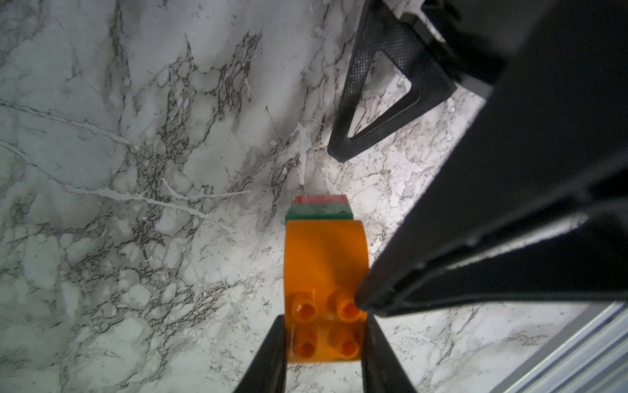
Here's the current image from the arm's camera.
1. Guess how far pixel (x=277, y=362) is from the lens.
Looks like 0.072 m.
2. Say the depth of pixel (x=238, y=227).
Around 0.193 m.
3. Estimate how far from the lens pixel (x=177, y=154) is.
Pixel (x=177, y=154) sits about 0.178 m away.
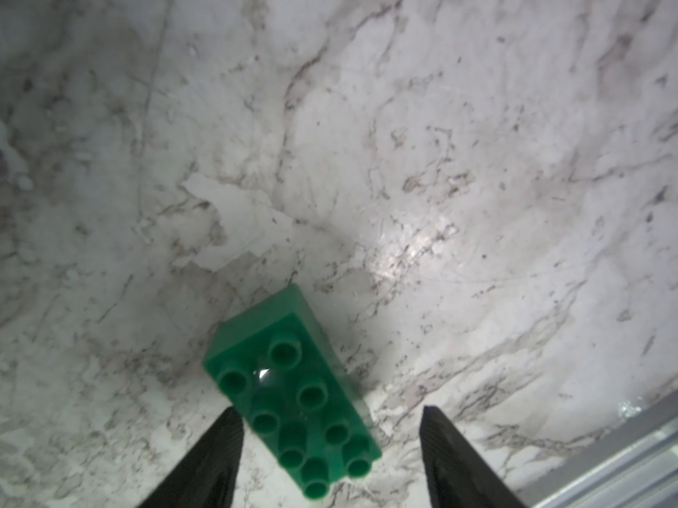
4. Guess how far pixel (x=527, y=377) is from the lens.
Looks like 0.120 m.
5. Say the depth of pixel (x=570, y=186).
Around 0.096 m.
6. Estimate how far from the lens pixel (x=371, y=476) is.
Pixel (x=371, y=476) sits about 0.124 m away.
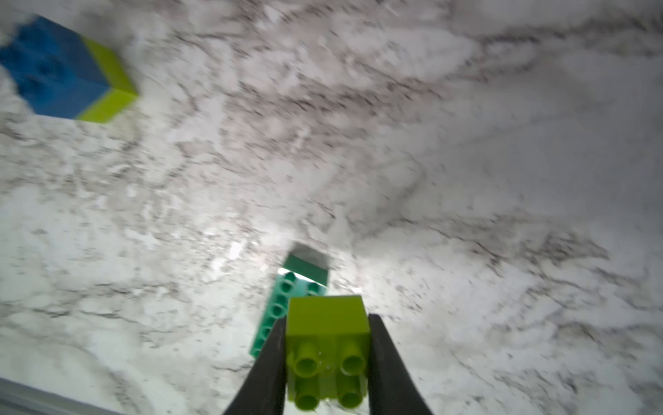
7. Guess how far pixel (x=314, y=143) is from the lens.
Looks like 0.149 m.
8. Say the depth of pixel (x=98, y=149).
Around 0.161 m.
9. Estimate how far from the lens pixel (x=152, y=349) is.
Pixel (x=152, y=349) sits about 0.180 m away.
